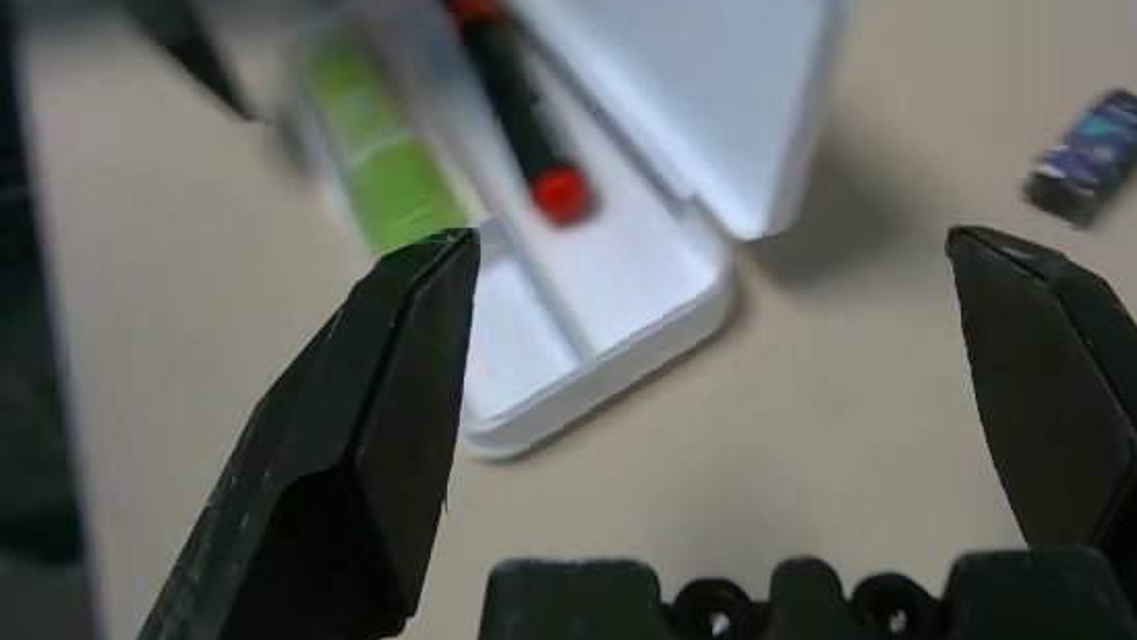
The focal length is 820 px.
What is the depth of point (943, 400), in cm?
20.3
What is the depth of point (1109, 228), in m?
0.228
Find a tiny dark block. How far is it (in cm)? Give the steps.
Location: (1098, 154)
Edge pixels: (1064, 131), (1125, 181)
Apparent size = √((1125 - 1064)² + (181 - 131)²) = 79 px
Physical size ≈ 2.2 cm
Depth = focal length · physical size / apparent size = 820 · 2.2 / 79 = 22.8 cm
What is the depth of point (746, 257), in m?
0.235
